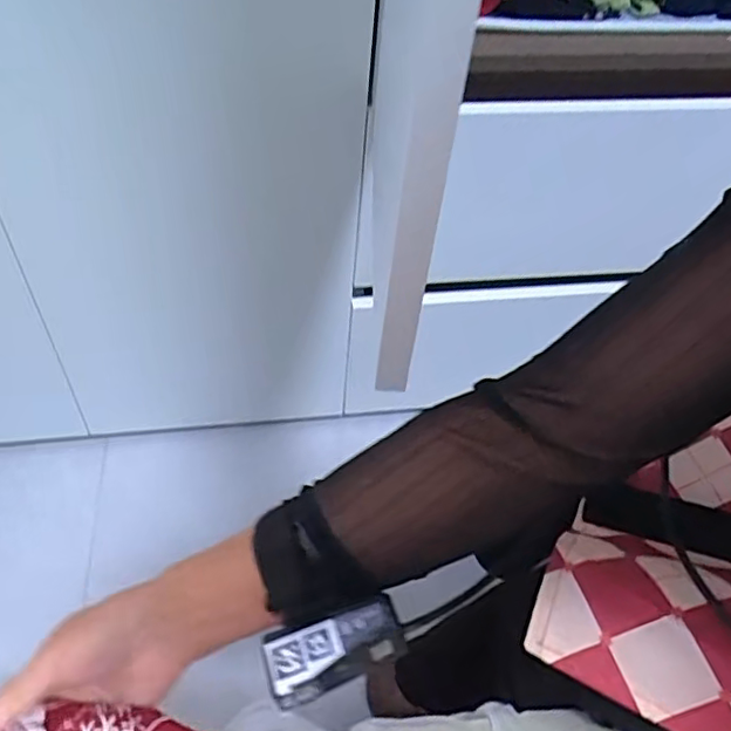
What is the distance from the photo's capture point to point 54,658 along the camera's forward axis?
1.168 feet

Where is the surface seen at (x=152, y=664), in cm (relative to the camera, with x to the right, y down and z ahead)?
(-11.8, 16.4, 37.0)

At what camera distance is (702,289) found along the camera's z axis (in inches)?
9.84

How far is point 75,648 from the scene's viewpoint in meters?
0.359

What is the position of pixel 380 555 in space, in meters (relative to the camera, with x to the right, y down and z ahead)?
(0.007, 0.100, 0.354)

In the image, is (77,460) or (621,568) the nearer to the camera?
(621,568)

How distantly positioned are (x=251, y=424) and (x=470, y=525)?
2.248 ft

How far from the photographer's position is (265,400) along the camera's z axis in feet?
2.983

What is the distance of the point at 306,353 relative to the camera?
34.22 inches

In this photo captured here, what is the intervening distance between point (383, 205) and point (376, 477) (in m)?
0.462

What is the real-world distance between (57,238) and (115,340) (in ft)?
0.470

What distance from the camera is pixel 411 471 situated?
0.343m

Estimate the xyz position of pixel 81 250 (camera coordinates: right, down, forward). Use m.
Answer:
(-0.271, -0.110, 0.608)

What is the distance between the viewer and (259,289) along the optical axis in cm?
74.7

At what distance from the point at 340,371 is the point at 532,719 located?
564 mm

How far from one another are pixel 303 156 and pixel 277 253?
0.395 ft

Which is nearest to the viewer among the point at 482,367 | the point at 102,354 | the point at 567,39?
the point at 567,39

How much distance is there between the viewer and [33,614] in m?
0.878

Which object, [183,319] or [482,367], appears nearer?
[183,319]

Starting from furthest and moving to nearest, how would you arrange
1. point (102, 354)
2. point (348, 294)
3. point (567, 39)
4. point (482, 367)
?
1. point (482, 367)
2. point (348, 294)
3. point (102, 354)
4. point (567, 39)

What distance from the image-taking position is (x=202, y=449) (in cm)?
98.5

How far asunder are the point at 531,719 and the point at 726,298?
0.928 ft

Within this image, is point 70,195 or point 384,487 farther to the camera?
point 70,195
